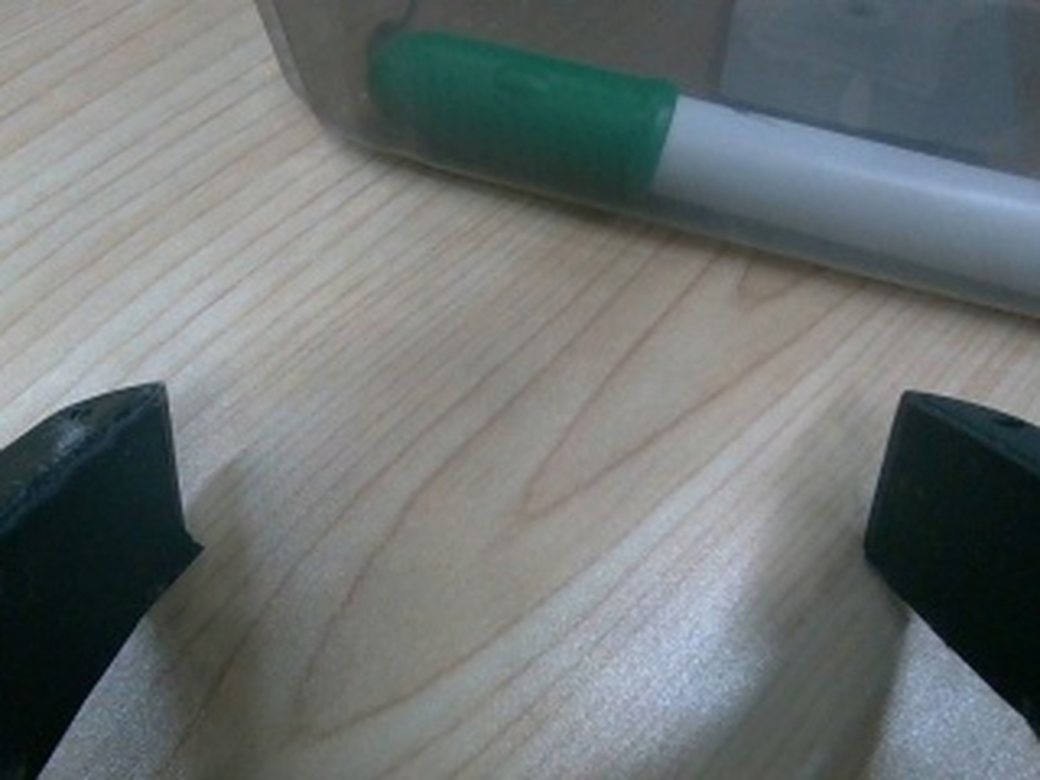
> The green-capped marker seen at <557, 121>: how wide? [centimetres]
Just about 1.9 cm.
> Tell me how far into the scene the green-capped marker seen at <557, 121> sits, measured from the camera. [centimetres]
Somewhere near 10.5 cm.
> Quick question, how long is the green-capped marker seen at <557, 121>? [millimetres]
My estimate is 46 mm.
